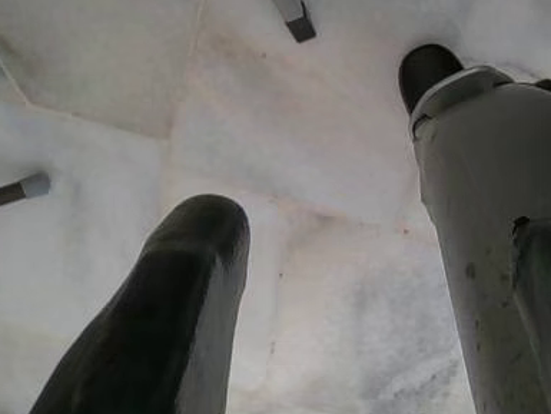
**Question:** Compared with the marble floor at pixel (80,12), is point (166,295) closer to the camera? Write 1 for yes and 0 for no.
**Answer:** 1

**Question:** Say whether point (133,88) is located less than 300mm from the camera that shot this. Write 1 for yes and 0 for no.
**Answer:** 0

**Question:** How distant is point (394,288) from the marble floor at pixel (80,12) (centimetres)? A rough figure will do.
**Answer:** Approximately 47cm

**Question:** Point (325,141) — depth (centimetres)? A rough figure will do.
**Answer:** Approximately 63cm

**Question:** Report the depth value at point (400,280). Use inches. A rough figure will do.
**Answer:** Approximately 26in

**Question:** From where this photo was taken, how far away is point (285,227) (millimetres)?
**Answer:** Approximately 664mm

